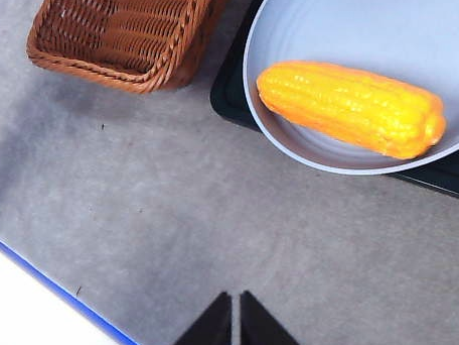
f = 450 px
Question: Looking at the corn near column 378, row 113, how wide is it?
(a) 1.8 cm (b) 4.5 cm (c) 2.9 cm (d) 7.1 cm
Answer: b

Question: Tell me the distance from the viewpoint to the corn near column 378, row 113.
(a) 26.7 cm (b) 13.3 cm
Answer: a

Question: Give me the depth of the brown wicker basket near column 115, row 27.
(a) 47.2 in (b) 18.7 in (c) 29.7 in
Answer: b

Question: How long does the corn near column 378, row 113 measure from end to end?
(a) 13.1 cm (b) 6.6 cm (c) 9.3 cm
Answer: a

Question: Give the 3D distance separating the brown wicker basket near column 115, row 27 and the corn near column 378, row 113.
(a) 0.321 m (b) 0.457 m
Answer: a

